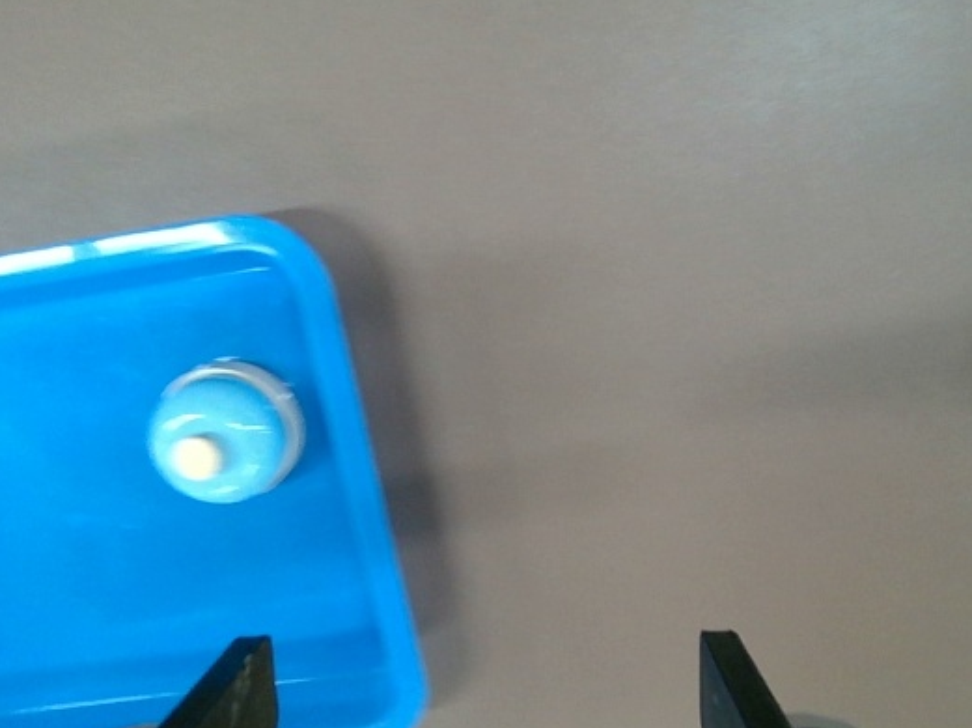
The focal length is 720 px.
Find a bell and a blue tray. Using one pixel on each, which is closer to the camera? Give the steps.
Bell: pixel (222, 435), depth: about 30.6 cm
Blue tray: pixel (43, 549), depth: about 36.4 cm
Depths: 30.6 < 36.4
Answer: bell
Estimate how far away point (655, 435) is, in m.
0.34
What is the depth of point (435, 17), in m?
0.29
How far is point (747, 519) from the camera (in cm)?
34.8
